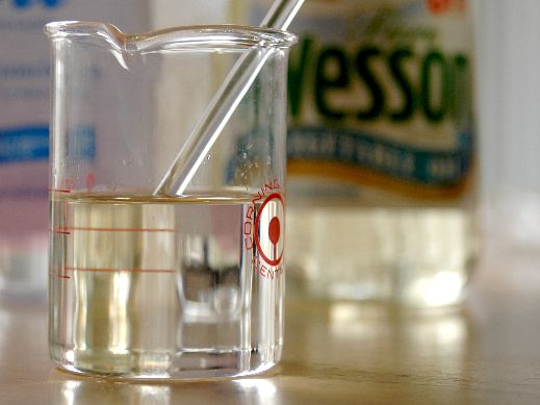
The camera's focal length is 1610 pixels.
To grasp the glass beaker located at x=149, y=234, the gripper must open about 4.6 centimeters.
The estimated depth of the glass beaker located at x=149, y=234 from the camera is 31.8 centimeters.
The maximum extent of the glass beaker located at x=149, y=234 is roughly 6.9 centimeters.
